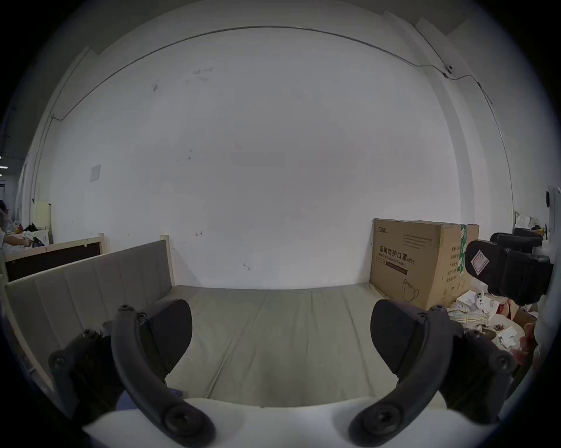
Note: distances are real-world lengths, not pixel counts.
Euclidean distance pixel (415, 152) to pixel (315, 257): 1.30 m
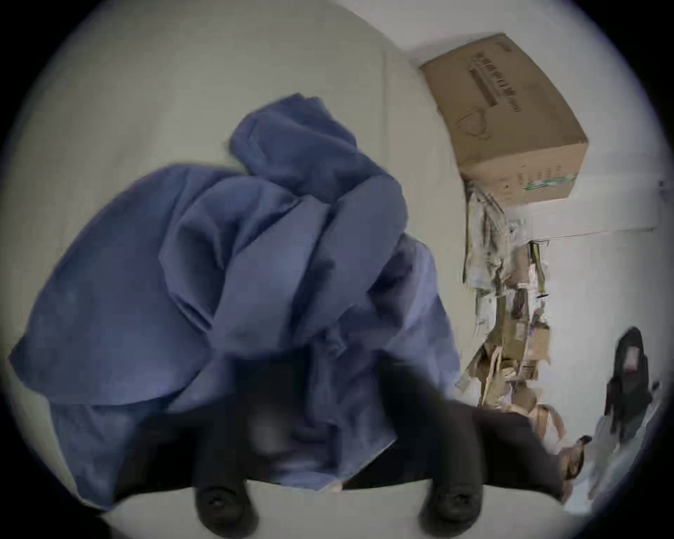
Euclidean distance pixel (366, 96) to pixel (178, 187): 0.27 m
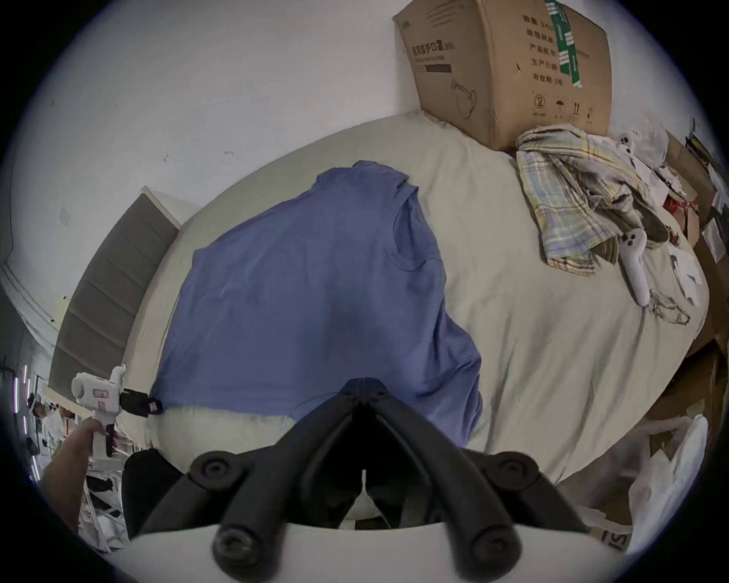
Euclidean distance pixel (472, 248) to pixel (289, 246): 0.32 m
